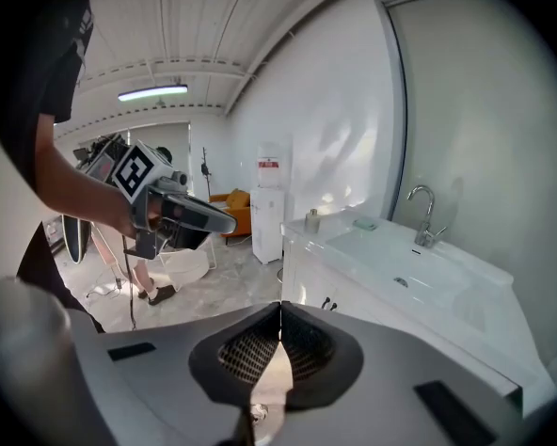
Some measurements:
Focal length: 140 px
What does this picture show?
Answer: A fisheye view from a gripper shows a white room with a sink and chrome faucet on the right, a person holding a device with a black-and-white marker on the left, and an orange chair in the background.
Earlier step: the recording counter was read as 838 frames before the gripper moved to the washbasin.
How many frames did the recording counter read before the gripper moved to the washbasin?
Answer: The recording counter read 838 frames.
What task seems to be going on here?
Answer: Using hand-held grippers near a sink
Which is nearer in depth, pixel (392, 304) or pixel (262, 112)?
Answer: Pixel (392, 304)
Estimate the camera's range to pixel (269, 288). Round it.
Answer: 127 centimetres
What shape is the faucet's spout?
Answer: The spout is curved in an arch, like a hook.
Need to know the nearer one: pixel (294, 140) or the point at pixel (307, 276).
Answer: The point at pixel (307, 276)
